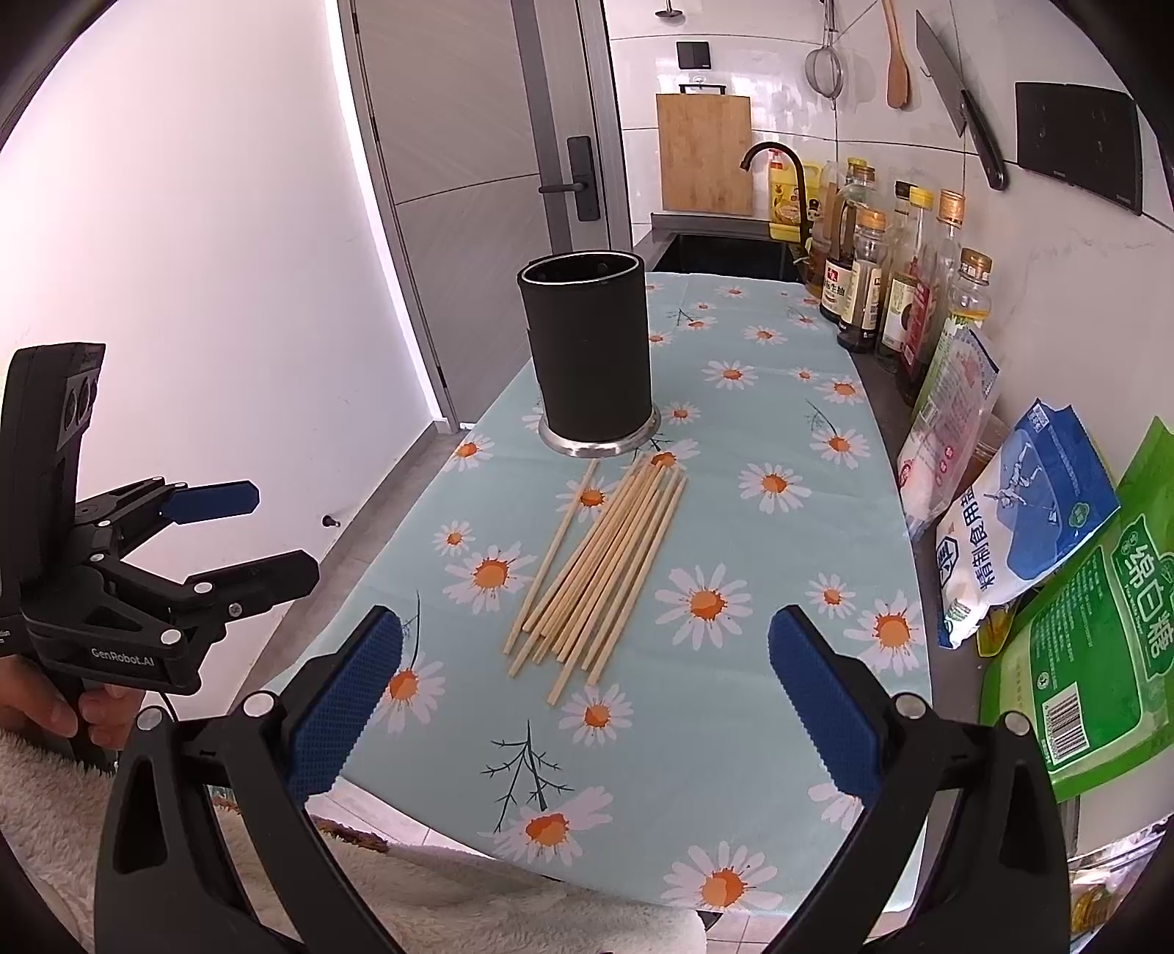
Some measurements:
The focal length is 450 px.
* **the dark tap near (x=756, y=150)/the cutting board near (x=706, y=137) farther from lens:** The cutting board.
* **the cutting board near (x=706, y=137) → the black cylindrical holder near (x=585, y=303) length:** 103.7 cm.
* **width of the black cylindrical holder near (x=585, y=303) in scene:** 10.0 cm.
